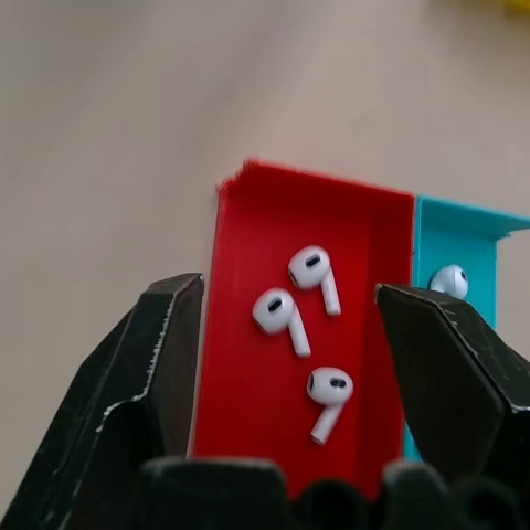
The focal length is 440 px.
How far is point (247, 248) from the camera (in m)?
0.19
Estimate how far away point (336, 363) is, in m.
0.19
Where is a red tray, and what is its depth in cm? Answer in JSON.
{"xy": [352, 220], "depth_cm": 20.3}
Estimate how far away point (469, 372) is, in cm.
6.5
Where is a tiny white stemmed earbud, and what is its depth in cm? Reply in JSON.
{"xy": [276, 314], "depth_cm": 18.1}
